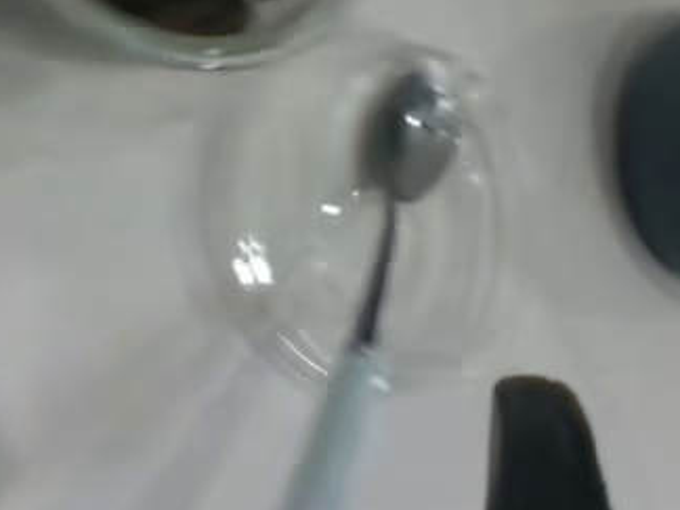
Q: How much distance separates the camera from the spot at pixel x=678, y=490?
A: 38.7 centimetres
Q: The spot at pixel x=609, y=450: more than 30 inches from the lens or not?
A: no
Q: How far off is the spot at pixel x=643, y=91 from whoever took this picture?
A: 38.4 centimetres
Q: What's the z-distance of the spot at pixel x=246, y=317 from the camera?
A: 28.5 centimetres
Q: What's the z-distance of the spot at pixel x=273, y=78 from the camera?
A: 29.5 centimetres
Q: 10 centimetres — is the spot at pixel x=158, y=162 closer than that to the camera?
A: no
